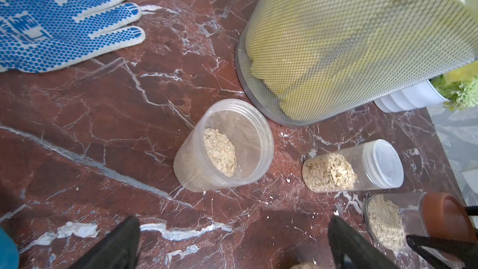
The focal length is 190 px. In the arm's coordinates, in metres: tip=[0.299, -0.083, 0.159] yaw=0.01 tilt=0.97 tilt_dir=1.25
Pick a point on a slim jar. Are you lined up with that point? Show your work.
Slim jar: pixel (232, 116)
Spot straight below the gripper: (181, 218)
Gap right in the picture ≈ 0.012 m
Gap up in the picture ≈ 0.075 m
Picture right, in the arm's axes = (cos(yaw), sin(yaw)) = (cos(0.01), sin(0.01)) = (1.000, 0.010)
Picture up, in the arm's axes = (-sin(yaw), cos(yaw)) = (-0.010, 1.000)
Move = gap right · picture right + gap up · picture up = 0.012 · (1.000, 0.010) + 0.075 · (-0.010, 1.000) = (0.011, 0.075) m
Goal = tip + move = (0.299, -0.083) + (0.011, 0.075) = (0.310, -0.008) m
Distance to move = √(0.011² + 0.075²) = 0.076 m
Lined up (within 0.02 m)? 0.076 ≥ 0.02, so no
